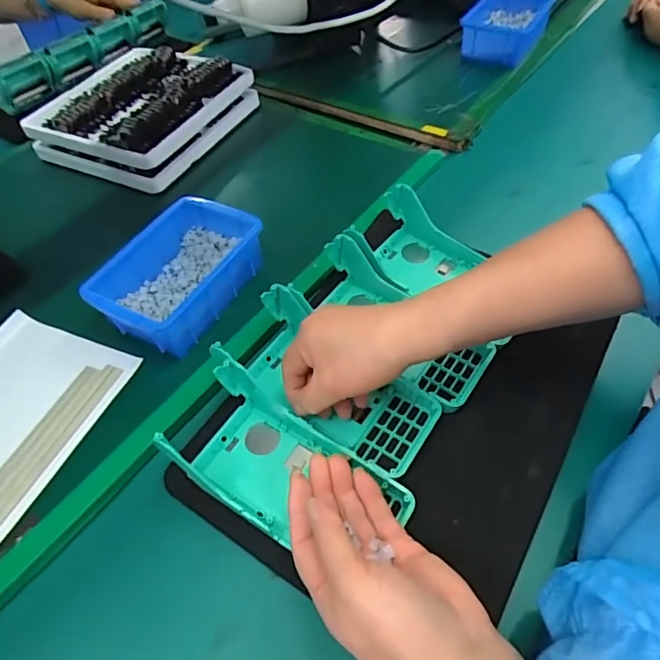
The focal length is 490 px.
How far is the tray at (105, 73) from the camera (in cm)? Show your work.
Opposite edges: (20, 125), (252, 73)
True size: about 30.3 cm
Size in pixels = sqrt((252 - 20)^2 + (125 - 73)^2) = 238 px
Distance from the camera = focal length * true size / size in pixels = 490 * 30.3 / 238 = 62.4 cm
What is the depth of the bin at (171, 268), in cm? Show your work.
Opposite edges: (232, 207), (122, 333)
True size: about 15.4 cm
Size in pixels = sqrt((232 - 122)^2 + (333 - 207)^2) = 167 px
Distance from the camera = focal length * true size / size in pixels = 490 * 15.4 / 167 = 45.2 cm
